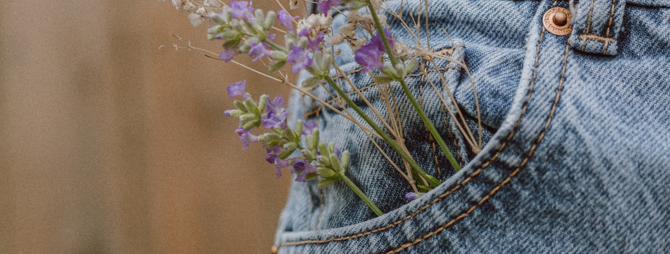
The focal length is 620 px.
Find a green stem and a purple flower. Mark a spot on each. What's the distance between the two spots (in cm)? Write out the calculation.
Green stem: pixel (383, 133), depth ~ 20.8 cm
Purple flower: pixel (373, 52), depth ~ 19.1 cm
Difference in the image plane ~ 2.6 cm
Depth difference = 20.8 - 19.1 = 1.7 cm
Distance = sqrt(difference in the image plane**2 + depth difference**2) = sqrt(2.6**2 + 1.7**2) = 3.1 cm
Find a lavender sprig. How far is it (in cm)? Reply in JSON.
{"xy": [290, 141], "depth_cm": 21.7}
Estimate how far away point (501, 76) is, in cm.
22.2
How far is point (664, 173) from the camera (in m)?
0.204
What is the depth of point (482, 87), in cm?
21.9
